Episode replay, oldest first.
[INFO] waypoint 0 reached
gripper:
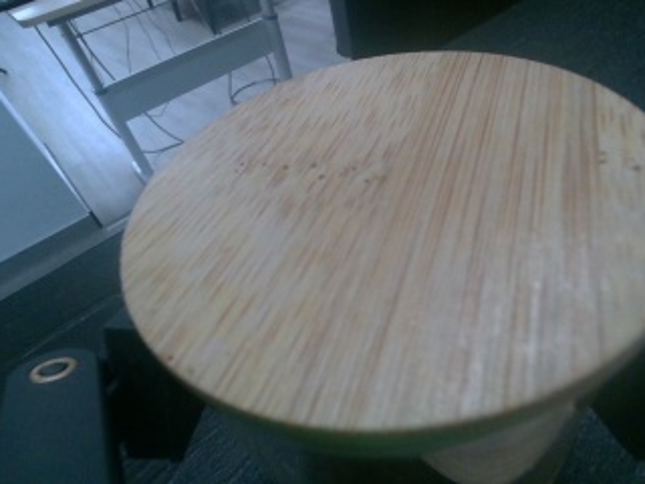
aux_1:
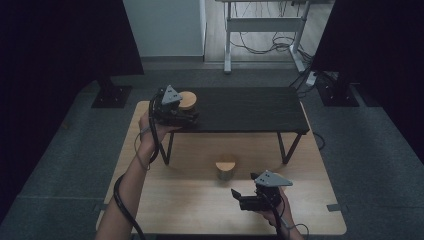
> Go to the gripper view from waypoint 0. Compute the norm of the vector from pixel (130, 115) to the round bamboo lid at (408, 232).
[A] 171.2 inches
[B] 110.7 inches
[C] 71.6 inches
C
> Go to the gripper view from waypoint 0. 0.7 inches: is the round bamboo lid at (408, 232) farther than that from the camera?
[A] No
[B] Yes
B
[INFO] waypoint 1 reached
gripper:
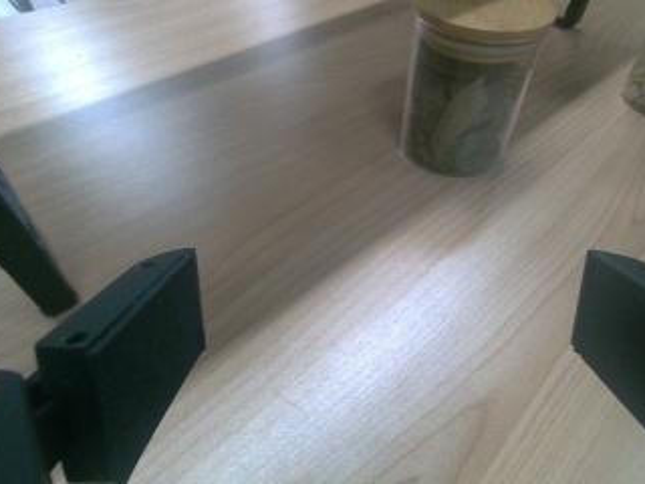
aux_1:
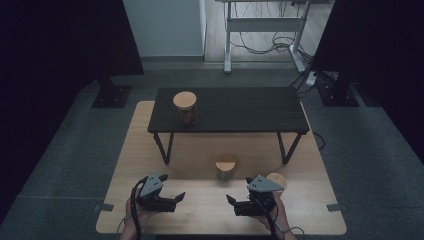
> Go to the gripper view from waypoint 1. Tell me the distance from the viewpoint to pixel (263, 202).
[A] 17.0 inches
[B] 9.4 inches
B
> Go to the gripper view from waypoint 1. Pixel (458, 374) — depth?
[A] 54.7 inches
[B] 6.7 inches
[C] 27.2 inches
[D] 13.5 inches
B
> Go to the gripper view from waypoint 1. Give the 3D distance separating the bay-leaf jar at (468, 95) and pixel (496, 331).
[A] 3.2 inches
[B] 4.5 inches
B
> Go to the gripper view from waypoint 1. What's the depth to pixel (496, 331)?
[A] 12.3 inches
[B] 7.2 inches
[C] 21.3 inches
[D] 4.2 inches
B
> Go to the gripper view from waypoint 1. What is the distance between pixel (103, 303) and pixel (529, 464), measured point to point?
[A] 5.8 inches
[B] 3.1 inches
A
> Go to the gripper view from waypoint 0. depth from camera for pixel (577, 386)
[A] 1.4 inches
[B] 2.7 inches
A
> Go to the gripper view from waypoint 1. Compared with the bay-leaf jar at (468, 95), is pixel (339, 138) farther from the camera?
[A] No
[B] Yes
B
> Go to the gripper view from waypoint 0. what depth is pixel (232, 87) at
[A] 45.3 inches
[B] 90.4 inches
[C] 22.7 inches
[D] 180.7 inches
B
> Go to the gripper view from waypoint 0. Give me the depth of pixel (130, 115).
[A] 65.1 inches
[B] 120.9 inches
A
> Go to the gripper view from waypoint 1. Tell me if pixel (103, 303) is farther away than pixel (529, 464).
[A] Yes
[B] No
B
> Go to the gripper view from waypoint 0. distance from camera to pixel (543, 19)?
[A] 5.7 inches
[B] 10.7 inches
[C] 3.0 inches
B
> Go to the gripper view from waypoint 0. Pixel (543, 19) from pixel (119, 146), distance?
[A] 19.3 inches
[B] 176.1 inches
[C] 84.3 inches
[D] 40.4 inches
C
